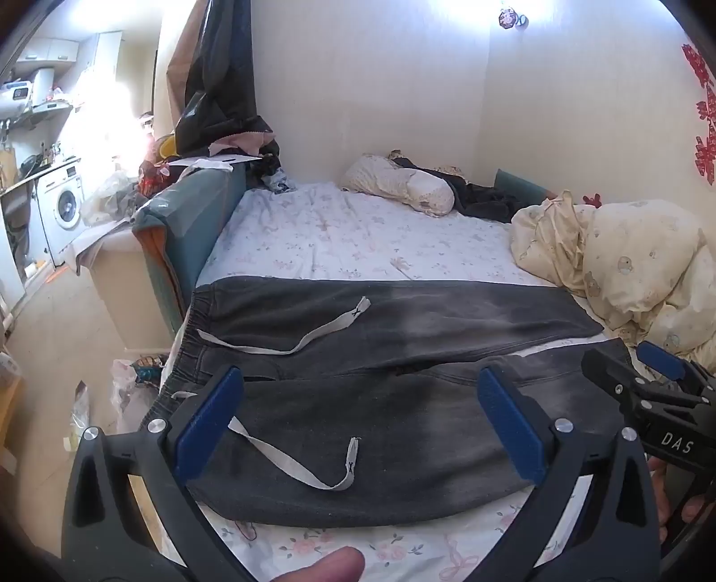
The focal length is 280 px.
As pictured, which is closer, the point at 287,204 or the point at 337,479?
the point at 337,479

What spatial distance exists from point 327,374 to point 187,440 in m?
0.322

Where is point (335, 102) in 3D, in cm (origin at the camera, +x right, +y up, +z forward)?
(-13.0, 103.8, 129.5)

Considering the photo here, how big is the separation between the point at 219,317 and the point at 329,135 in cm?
134.6

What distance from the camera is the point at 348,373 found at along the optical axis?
37.0cm

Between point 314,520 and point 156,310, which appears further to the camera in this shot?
point 156,310

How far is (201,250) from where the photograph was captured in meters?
0.522

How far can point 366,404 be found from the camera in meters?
0.342

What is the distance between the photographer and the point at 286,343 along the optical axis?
0.426 meters

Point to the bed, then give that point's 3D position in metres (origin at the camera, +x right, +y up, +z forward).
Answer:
(339, 233), at (-0.060, 0.168, 0.850)

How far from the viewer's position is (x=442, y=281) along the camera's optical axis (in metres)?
0.634

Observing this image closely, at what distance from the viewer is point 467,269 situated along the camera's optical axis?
2.364ft

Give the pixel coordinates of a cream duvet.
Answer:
[627, 259]

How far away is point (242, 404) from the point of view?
30.6 centimetres

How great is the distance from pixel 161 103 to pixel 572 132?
1909 mm

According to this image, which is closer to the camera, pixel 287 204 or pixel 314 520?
pixel 314 520

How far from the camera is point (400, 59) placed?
121.6cm

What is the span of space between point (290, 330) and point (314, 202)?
798mm

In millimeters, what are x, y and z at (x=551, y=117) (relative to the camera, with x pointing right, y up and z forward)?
(1022, 906, 987)
